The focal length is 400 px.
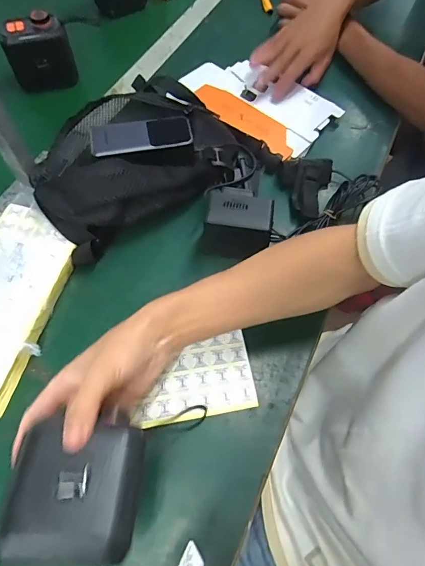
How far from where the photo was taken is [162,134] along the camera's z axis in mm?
524

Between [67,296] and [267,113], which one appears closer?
[67,296]

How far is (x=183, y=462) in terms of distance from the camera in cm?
40.2

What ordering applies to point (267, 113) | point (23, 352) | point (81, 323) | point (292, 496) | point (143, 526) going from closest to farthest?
point (143, 526) → point (23, 352) → point (81, 323) → point (292, 496) → point (267, 113)

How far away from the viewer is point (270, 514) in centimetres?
53.9

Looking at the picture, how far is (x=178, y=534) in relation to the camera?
0.376m

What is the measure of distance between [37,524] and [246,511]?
19.4 cm

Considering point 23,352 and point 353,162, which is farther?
point 353,162

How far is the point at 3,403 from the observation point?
422mm

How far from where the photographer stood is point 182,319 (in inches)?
14.58

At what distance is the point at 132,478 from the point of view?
0.306 m

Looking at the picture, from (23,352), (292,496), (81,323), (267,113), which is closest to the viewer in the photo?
(23,352)

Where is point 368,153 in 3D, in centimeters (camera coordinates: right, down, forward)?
(22.6, -18.8, 56.3)

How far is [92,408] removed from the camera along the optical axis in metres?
0.307

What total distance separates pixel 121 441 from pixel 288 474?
31.7cm

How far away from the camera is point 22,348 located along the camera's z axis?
0.419 metres

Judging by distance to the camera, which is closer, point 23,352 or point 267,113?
point 23,352

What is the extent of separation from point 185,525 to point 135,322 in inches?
7.52

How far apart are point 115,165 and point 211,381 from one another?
26.2 centimetres

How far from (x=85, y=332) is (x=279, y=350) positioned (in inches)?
8.67

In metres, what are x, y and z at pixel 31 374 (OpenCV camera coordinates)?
(-0.189, 0.094, 0.441)

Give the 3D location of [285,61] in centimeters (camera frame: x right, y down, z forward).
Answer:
(11.0, -33.3, 58.6)

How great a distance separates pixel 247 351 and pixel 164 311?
0.126 meters
